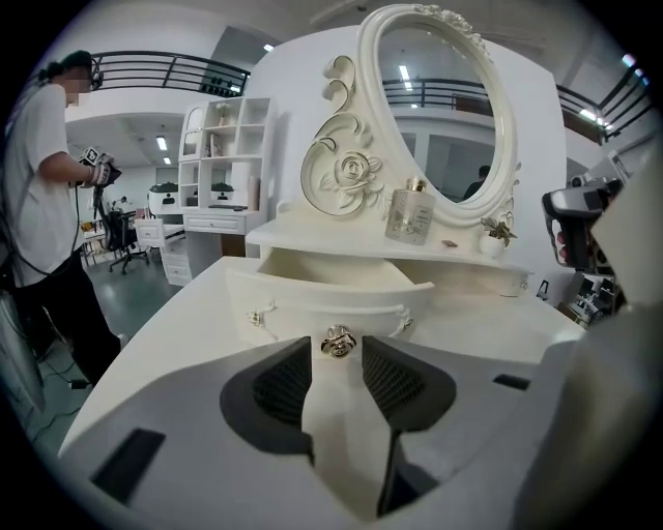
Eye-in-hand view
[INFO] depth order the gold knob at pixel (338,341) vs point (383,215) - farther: Point (383,215).
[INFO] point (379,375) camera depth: 7.6cm.
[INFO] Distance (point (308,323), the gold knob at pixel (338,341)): 2.9cm.
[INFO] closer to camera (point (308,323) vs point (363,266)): Point (308,323).
